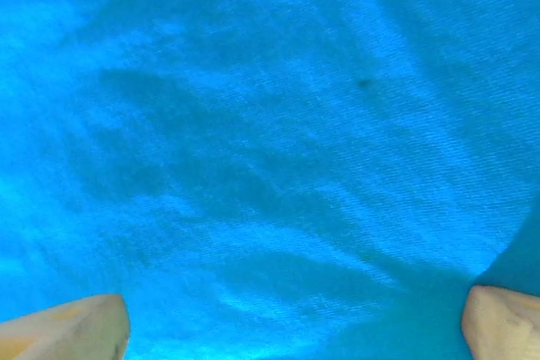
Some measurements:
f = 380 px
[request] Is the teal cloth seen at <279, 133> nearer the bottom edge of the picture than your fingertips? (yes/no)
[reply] no
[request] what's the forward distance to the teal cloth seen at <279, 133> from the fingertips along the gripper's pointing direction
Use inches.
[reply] 0.5
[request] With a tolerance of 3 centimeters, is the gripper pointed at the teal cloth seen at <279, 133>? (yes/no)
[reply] no
